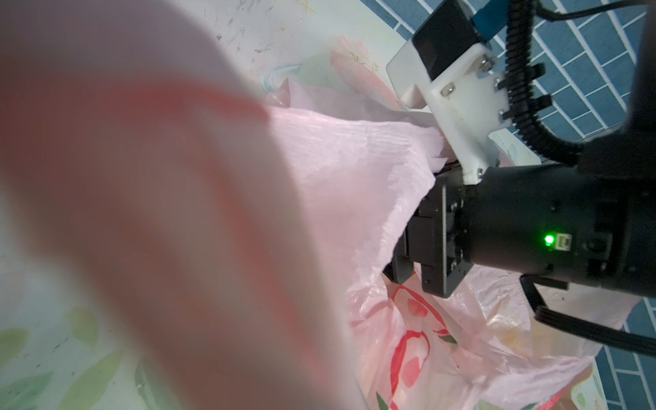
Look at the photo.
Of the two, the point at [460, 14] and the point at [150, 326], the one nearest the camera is the point at [460, 14].
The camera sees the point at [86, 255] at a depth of 15.3 cm.
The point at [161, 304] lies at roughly 16.6 cm from the camera.
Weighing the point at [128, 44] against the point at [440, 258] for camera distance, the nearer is the point at [440, 258].
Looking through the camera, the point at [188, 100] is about 21.5 cm away.
